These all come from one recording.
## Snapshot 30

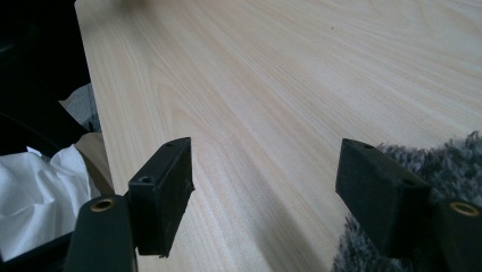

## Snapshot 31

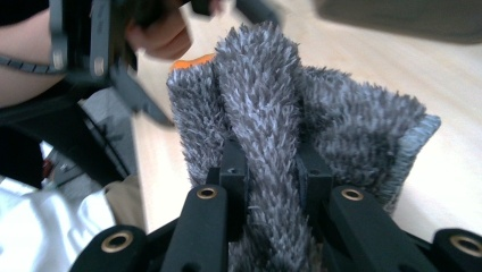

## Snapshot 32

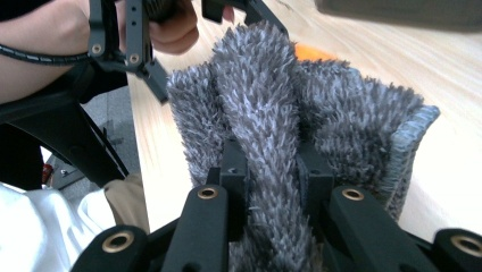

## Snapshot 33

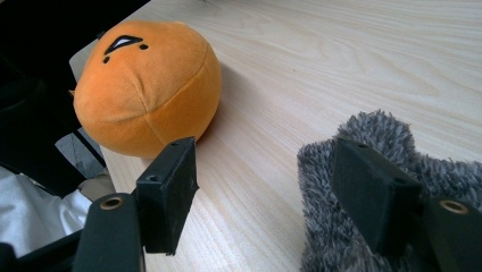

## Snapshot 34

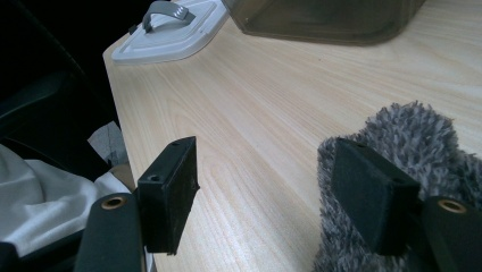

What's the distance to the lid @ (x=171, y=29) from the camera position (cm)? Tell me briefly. Around 40.8 cm.
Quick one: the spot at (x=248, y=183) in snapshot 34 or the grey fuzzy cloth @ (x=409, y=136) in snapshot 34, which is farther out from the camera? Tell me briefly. The spot at (x=248, y=183) in snapshot 34 is further away.
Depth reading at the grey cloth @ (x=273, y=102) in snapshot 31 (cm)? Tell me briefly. Maybe 8.2 cm.
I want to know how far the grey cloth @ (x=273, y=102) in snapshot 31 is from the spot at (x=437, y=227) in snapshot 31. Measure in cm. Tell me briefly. About 16.0 cm.
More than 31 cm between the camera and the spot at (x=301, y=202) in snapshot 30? no
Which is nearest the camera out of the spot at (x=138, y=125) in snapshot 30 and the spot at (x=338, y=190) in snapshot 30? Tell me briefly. Looks like the spot at (x=338, y=190) in snapshot 30.
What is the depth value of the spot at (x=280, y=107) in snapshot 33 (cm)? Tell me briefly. I'd say 22.0 cm.
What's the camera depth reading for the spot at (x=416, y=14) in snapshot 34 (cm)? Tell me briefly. The spot at (x=416, y=14) in snapshot 34 sits about 20.8 cm away.
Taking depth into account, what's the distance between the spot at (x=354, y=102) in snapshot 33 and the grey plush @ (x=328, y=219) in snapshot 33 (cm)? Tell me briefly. Around 11.7 cm, point to point.
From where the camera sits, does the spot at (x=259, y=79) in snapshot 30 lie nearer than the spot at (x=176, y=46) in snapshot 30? yes
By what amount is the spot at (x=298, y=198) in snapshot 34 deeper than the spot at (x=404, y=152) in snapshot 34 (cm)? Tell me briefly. The spot at (x=298, y=198) in snapshot 34 is farther by 4.5 cm.
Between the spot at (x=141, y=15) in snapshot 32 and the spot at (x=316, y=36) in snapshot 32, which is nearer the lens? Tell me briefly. The spot at (x=141, y=15) in snapshot 32 is the nearer one.
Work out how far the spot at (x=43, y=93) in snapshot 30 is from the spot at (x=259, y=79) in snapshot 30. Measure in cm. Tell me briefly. Best guess: 41.0 cm.
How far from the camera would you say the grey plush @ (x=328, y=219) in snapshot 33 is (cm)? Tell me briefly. I'd say 11.0 cm.
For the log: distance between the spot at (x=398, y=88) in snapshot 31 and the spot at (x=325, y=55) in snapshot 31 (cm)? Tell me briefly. Roughly 9.0 cm in a straight line.
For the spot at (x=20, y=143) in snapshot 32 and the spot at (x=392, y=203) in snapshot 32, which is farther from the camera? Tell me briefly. Probably the spot at (x=20, y=143) in snapshot 32.
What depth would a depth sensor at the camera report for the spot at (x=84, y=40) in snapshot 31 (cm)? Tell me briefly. 14.1 cm or so.
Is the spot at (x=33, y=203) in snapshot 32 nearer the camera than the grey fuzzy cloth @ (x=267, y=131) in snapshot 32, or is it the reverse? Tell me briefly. The grey fuzzy cloth @ (x=267, y=131) in snapshot 32 is in front.
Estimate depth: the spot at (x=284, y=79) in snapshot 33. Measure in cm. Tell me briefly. Approximately 24.1 cm.
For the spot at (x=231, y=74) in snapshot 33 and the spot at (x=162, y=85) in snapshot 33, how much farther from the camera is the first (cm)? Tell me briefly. 10.4 cm.
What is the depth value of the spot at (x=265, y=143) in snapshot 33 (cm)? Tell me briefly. Estimated at 20.2 cm.
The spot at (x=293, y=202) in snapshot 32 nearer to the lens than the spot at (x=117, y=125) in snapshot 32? yes
